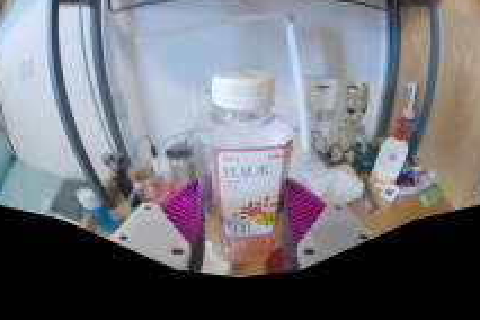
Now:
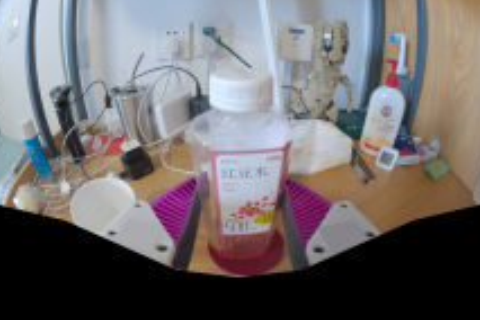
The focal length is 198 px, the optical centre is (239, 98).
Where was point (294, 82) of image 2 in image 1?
[318, 125]
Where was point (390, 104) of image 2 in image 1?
[396, 152]
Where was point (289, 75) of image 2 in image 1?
[314, 120]
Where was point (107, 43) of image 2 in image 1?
[145, 98]
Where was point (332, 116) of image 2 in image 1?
[350, 158]
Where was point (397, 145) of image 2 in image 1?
[399, 181]
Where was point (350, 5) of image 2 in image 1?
[369, 48]
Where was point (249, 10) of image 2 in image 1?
[280, 66]
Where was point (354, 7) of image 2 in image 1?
[373, 49]
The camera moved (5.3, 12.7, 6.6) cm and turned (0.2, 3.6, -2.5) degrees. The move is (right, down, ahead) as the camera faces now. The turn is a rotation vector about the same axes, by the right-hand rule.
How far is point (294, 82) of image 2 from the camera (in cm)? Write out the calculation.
Same point in image 1: (318, 125)
Lens distortion: too large to triangulate
Depth by eye ≈ 48.6 cm
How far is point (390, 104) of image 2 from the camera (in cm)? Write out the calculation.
Same point in image 1: (396, 152)
Lens distortion: too large to triangulate
Depth by eye ≈ 27.7 cm
